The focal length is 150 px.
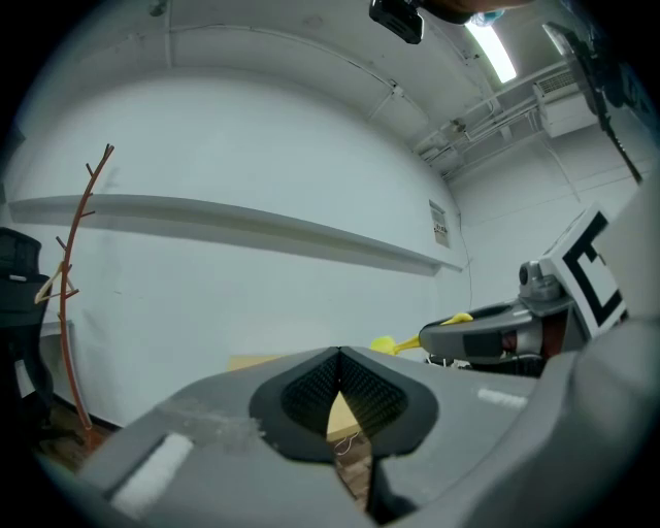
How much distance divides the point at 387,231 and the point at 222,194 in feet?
3.444

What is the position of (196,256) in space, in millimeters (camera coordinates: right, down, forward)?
(-697, -52, 651)

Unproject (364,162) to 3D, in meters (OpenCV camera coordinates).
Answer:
(0.262, -0.858, 1.135)

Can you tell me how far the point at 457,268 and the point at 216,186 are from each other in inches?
98.92

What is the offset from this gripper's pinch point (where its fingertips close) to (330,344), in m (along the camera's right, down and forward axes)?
(-0.022, 0.447, 0.822)

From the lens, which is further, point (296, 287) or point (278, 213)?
point (296, 287)

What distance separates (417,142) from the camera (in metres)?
1.576

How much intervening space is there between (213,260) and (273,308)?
0.409 metres

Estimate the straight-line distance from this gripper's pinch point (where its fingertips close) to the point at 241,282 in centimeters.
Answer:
80.1

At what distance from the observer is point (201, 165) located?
57.8cm

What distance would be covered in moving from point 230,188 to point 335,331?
1.012 meters

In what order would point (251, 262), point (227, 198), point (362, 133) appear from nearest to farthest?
point (227, 198), point (251, 262), point (362, 133)

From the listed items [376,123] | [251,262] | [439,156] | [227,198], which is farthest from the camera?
[439,156]

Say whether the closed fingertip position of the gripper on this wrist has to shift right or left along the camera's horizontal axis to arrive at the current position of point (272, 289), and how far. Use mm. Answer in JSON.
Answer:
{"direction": "left", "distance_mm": 337}

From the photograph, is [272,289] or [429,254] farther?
[429,254]

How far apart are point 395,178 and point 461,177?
1696 mm

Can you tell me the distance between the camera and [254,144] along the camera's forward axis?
2.383 ft

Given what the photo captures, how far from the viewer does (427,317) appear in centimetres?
147.0

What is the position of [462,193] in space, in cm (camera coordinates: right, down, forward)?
(202.7, -114.5, 189.6)

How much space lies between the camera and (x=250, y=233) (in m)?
0.801

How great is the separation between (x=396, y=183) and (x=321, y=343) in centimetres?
147.5

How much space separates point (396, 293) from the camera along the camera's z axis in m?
1.275

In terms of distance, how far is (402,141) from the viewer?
161.7 centimetres

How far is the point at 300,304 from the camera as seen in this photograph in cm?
88.3

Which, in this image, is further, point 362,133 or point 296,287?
point 362,133

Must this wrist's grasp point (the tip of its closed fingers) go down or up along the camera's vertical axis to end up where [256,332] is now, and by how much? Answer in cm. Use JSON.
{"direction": "down", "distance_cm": 29.8}

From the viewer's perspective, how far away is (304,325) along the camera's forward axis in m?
0.875
